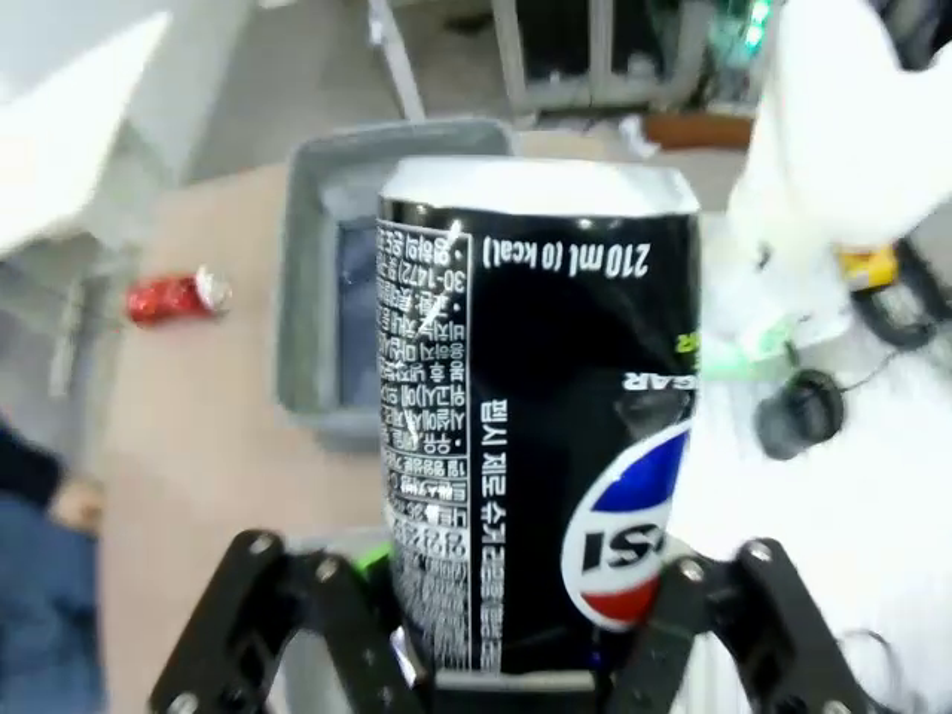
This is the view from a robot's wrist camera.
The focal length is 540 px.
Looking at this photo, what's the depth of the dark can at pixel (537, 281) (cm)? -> 7.5 cm
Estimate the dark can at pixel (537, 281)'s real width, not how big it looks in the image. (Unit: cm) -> 5.1 cm
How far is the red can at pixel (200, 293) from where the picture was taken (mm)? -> 533 mm
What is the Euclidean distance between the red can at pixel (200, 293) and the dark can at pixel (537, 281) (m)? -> 0.556 m
